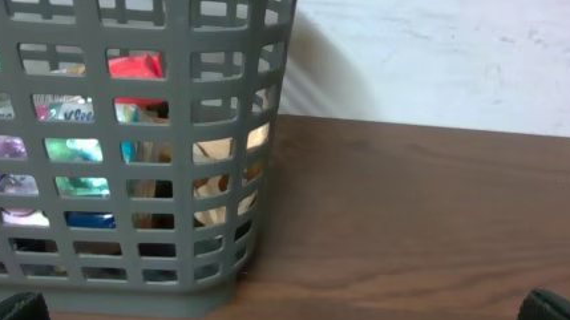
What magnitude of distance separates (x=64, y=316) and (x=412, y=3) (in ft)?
1.68

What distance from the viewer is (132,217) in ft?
0.77

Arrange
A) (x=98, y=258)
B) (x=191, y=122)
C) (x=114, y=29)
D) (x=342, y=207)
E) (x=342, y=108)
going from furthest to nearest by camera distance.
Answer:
(x=342, y=108)
(x=342, y=207)
(x=98, y=258)
(x=191, y=122)
(x=114, y=29)

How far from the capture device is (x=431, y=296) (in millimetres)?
333

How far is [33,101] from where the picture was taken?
196mm

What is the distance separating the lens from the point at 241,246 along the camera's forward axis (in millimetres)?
284

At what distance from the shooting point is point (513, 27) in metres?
0.56

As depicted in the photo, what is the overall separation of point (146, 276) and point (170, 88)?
0.433 ft

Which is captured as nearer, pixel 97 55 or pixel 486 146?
pixel 97 55

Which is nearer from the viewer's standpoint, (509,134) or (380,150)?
(380,150)

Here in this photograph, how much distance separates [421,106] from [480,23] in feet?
0.43

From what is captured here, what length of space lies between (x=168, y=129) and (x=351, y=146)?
378mm

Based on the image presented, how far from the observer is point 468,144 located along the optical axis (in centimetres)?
58.8

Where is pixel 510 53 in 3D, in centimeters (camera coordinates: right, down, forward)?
(30.3, -14.3, 57.9)

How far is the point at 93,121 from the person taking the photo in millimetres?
199

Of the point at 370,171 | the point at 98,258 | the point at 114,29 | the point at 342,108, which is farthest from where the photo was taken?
the point at 342,108

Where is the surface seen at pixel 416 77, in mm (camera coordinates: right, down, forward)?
(182, -114, 600)

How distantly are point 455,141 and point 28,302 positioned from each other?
581 millimetres

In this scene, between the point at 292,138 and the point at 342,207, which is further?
the point at 292,138

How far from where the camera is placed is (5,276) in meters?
0.26

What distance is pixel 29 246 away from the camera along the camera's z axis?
10.04 inches

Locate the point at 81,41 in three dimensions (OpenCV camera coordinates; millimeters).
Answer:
(-84, -49, 179)

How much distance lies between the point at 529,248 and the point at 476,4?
1.053ft
